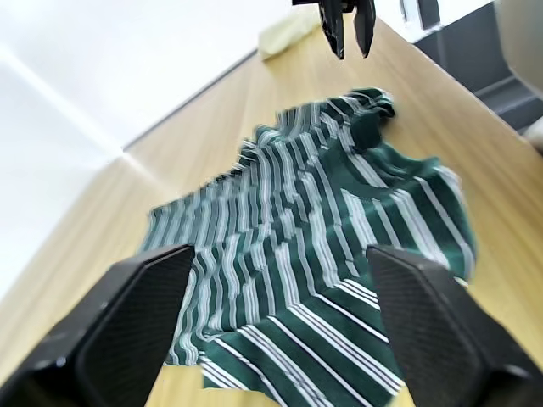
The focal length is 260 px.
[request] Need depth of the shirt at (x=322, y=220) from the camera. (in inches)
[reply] 9.1 in
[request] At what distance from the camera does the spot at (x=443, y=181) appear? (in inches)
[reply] 7.3 in
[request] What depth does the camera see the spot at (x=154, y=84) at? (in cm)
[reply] 76.7 cm
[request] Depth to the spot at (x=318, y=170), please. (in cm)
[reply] 26.9 cm
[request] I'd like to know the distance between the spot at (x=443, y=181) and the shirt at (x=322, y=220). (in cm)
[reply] 9.5 cm
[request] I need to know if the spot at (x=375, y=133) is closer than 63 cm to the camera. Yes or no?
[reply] Yes
